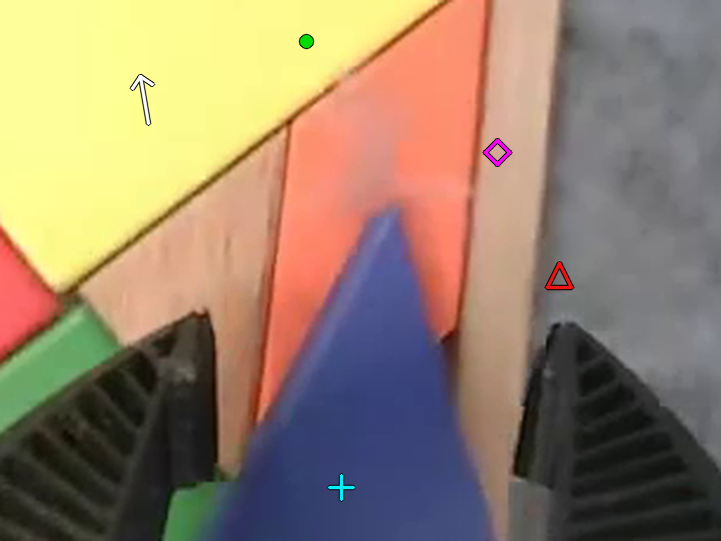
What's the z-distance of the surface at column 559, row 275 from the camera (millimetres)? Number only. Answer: 161
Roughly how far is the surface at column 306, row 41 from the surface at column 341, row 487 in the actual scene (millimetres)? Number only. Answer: 61
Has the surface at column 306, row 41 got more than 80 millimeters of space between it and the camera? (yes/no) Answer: Yes
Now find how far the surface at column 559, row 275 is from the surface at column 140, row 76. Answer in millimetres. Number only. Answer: 67
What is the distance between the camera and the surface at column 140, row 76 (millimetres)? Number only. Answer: 144
